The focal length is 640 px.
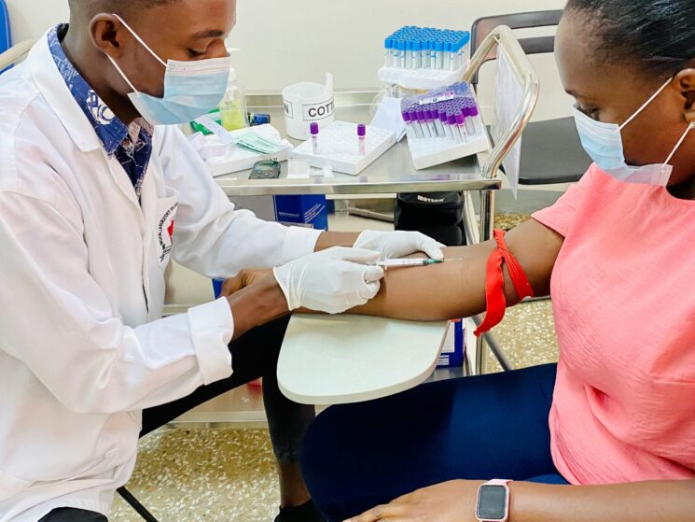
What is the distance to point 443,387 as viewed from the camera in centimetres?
116

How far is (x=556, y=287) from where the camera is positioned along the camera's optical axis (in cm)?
98

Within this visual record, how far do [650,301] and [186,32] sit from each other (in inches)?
29.5

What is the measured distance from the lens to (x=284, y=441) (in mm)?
1454

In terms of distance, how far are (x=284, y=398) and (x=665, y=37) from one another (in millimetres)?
1037

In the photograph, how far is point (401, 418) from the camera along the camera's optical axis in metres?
1.11

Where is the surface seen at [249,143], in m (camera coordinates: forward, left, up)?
(1.62, 0.25, 0.30)

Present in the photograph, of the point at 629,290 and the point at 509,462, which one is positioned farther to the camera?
the point at 509,462

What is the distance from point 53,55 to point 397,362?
0.70m

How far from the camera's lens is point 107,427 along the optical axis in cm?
108

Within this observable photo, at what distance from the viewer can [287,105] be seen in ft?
5.65

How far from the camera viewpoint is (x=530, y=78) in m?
1.28

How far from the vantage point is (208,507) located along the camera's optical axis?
1.72m

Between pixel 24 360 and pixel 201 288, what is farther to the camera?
pixel 201 288

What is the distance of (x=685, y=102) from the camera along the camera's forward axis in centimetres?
71

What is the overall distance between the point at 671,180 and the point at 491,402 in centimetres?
50

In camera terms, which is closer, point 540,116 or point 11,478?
point 11,478

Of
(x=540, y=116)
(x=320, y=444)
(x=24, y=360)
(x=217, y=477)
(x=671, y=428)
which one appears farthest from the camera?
(x=540, y=116)

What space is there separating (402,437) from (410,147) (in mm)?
742

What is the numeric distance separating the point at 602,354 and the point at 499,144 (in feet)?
2.05

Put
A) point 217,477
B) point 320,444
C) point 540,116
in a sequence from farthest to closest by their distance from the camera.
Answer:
point 540,116 → point 217,477 → point 320,444

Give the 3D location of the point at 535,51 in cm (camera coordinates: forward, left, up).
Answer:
(223, -68, 75)

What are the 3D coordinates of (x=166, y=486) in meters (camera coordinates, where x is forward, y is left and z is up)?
(1.79, 0.49, -0.61)
